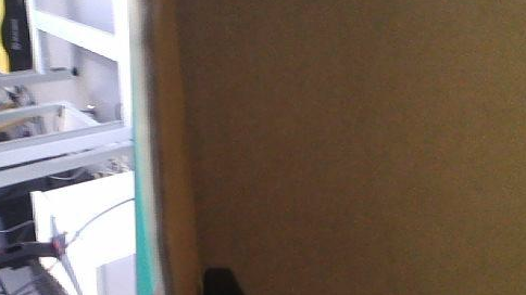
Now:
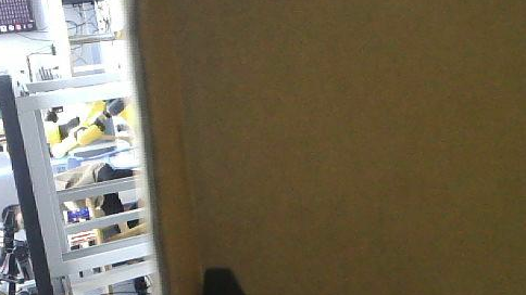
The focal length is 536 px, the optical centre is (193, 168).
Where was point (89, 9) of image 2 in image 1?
out of view
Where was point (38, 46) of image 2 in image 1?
out of view
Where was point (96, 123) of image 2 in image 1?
out of view
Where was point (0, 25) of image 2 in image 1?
out of view
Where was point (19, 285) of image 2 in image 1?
out of view
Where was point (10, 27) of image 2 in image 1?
out of view
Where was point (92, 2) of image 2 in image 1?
out of view
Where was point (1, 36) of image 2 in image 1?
out of view
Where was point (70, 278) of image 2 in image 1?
out of view
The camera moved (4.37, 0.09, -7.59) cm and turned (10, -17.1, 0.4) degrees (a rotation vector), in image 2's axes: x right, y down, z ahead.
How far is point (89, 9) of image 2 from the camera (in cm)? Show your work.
Match in image 1: out of view, so can't triangulate
Depth ≈ 405.7 cm
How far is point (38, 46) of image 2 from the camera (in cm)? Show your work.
Match in image 1: out of view, so can't triangulate
Depth ≈ 482.4 cm
